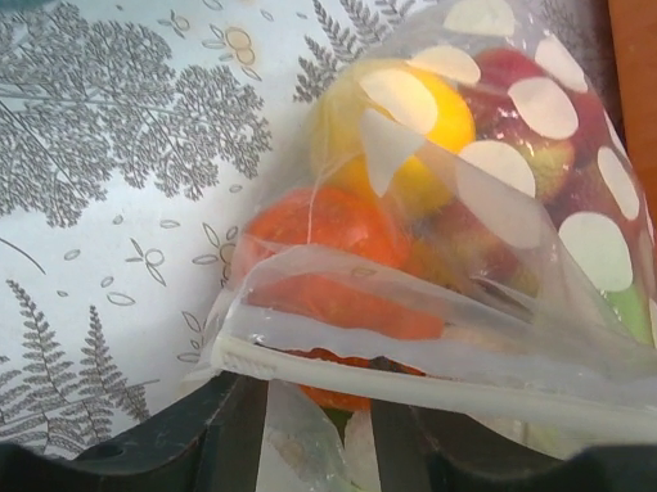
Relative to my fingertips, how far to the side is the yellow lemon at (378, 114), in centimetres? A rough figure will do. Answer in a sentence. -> Centering the tool tip on the yellow lemon at (378, 114) calls for a sideways translation of 2 cm right.
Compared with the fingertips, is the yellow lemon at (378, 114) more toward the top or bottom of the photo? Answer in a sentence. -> The yellow lemon at (378, 114) is nearer the top of the photo than the fingertips.
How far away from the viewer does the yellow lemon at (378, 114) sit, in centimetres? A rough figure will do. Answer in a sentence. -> The yellow lemon at (378, 114) appears at a camera distance of 17 cm.
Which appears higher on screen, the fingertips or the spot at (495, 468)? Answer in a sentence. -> In the image, the fingertips appear higher than the spot at (495, 468).
